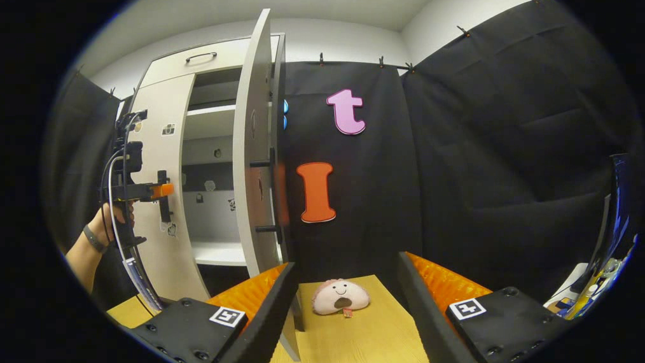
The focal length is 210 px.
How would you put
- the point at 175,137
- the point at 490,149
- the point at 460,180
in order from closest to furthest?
the point at 175,137
the point at 490,149
the point at 460,180

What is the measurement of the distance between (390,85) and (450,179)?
2.183ft

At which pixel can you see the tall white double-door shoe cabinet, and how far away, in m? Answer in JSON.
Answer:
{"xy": [188, 65], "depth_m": 0.454}

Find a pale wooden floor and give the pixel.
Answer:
(346, 349)

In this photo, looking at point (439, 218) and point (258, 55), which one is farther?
point (439, 218)

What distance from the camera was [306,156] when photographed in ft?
3.112

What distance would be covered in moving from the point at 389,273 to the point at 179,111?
117.0cm

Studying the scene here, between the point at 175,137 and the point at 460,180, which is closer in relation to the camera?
the point at 175,137

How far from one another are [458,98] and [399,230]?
0.782 m

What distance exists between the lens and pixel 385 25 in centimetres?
157.2

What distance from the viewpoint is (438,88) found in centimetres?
81.0

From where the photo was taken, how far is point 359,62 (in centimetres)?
100.6

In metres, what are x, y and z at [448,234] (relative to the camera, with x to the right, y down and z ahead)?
(0.572, 0.283, 0.784)

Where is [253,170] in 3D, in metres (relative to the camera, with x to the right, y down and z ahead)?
(-0.103, -0.017, 0.291)

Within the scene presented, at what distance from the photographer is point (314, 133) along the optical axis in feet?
3.128

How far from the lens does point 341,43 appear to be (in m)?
1.537

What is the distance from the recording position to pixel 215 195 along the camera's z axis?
0.736 metres

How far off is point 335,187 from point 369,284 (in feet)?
1.816

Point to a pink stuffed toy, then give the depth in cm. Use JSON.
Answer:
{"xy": [341, 296], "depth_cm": 61.6}

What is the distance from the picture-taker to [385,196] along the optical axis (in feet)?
3.090
